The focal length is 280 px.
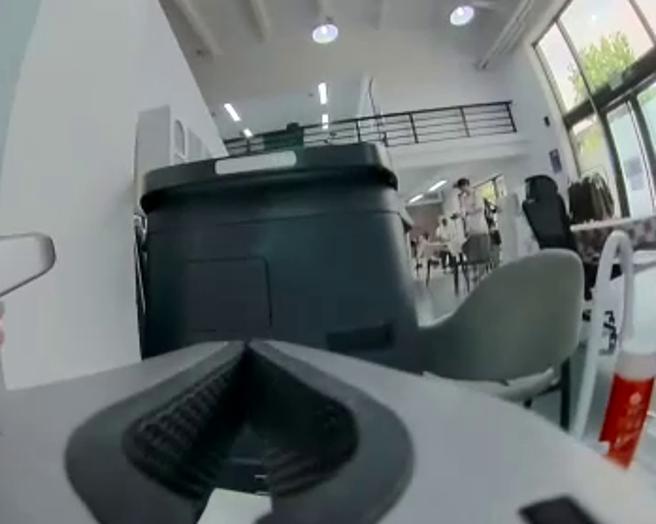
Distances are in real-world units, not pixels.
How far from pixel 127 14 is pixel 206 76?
587.0 centimetres

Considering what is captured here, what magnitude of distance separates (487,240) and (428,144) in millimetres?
2156

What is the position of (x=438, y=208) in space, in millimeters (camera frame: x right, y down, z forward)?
(2448, -1102, 6276)

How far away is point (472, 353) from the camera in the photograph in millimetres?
628

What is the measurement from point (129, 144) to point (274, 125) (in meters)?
5.748

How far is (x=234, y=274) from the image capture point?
449 millimetres

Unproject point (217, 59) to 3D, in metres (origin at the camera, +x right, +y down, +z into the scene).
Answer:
(-2.092, -4.154, 4.557)

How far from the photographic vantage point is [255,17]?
12.900 feet

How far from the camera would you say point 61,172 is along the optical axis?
0.763ft

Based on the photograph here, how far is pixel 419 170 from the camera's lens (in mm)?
5615

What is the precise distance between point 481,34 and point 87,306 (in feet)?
23.333

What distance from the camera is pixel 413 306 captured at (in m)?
0.528

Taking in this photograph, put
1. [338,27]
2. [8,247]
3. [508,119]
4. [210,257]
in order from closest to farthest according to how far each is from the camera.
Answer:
[8,247], [210,257], [338,27], [508,119]

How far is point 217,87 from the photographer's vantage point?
4.771 metres

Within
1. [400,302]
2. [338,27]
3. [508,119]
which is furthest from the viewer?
[508,119]

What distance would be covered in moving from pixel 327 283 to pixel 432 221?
633.2 cm

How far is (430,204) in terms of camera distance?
6.307 metres

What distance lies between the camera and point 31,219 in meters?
0.196

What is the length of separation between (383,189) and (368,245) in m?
0.104

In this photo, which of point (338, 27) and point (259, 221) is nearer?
point (259, 221)

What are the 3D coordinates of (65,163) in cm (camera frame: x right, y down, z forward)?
(-31.9, -11.1, 23.7)

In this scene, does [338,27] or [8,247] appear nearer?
[8,247]

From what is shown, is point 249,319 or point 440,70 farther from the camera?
point 440,70
